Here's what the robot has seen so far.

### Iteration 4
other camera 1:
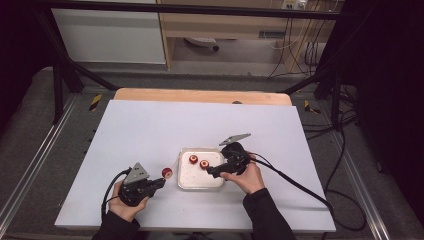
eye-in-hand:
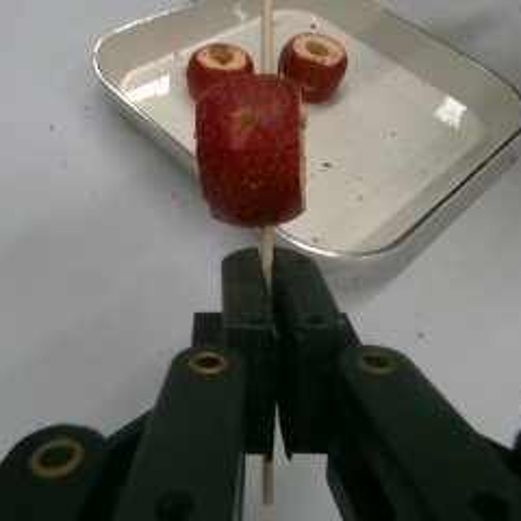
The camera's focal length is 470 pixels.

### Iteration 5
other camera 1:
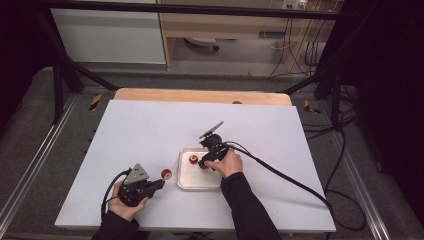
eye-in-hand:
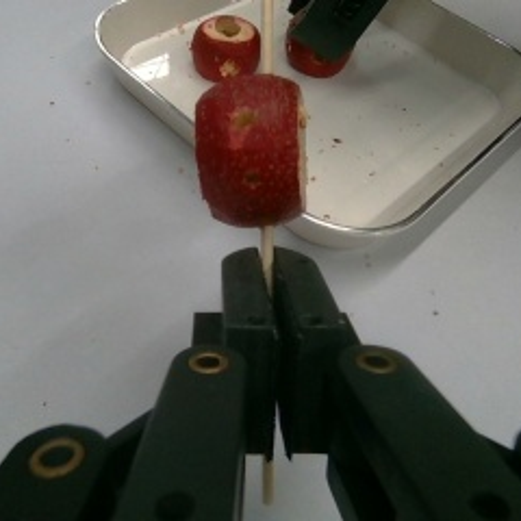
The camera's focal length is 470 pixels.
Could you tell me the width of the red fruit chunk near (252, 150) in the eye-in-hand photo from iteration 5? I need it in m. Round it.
0.02 metres
